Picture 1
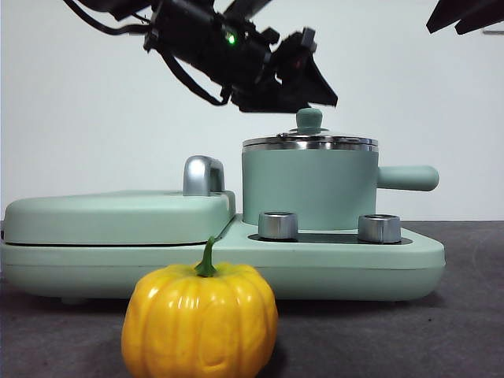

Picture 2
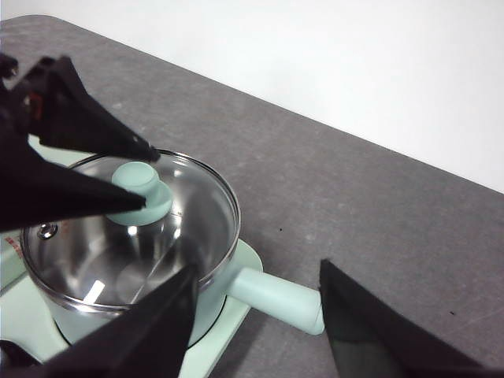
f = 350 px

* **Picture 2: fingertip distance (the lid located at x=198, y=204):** 0.202 meters
